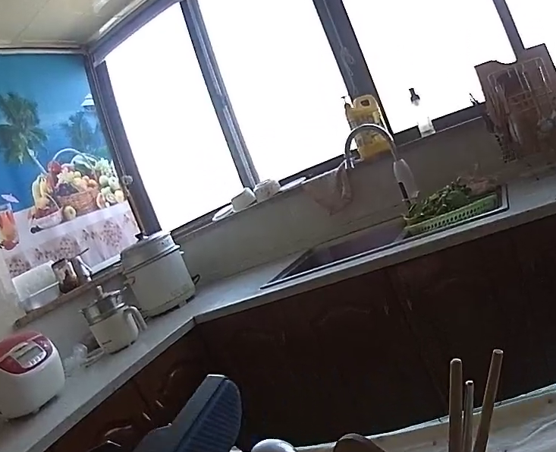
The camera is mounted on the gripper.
Query: What's the depth to the point at (x=349, y=29)? In m, please.
Result: 1.87 meters
Query: What's the depth to the point at (x=407, y=187)? In m, please.
Result: 1.56 meters
Query: What's the depth to the point at (x=232, y=38)? In m, please.
Result: 2.14 meters
Query: What's the depth to the point at (x=481, y=234)? In m, please.
Result: 1.10 meters
Query: What's the depth to the point at (x=343, y=207)? In m, please.
Result: 1.82 meters
Query: What's the depth to the point at (x=51, y=87)? In m, please.
Result: 2.16 meters
